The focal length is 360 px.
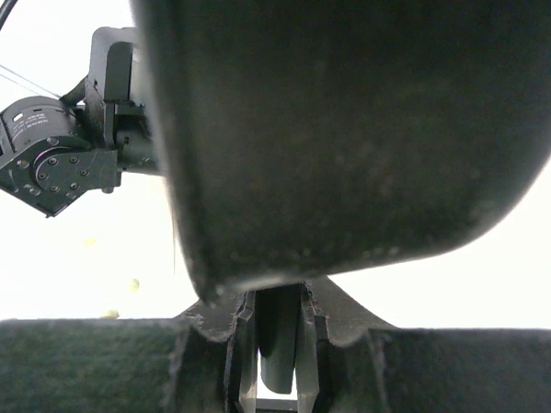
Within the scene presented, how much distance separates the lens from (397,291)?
403 mm

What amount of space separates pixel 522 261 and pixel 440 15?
0.394 m

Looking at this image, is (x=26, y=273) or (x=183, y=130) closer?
(x=183, y=130)

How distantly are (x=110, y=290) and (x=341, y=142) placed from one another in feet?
2.228

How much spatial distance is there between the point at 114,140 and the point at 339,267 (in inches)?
10.98

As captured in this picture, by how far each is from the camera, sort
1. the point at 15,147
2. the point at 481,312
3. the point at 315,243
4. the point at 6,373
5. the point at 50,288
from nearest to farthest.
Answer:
the point at 6,373 < the point at 315,243 < the point at 15,147 < the point at 481,312 < the point at 50,288

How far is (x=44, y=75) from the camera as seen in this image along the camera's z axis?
89.0 cm

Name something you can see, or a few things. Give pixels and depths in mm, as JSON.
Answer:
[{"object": "scoop", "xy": [353, 127], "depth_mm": 47}]

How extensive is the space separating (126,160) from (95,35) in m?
0.096

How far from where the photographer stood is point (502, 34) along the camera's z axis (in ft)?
0.137

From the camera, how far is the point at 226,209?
5.3 cm

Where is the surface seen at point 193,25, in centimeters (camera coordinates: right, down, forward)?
(-0.9, -2.0, 3.9)

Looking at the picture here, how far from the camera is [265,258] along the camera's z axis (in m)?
0.059

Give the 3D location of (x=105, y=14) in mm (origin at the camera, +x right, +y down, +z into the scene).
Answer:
(-344, -388, 729)

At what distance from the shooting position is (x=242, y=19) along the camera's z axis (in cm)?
3.9

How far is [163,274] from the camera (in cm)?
58.1

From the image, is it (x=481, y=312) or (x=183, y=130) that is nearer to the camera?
(x=183, y=130)

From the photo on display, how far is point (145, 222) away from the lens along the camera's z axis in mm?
639
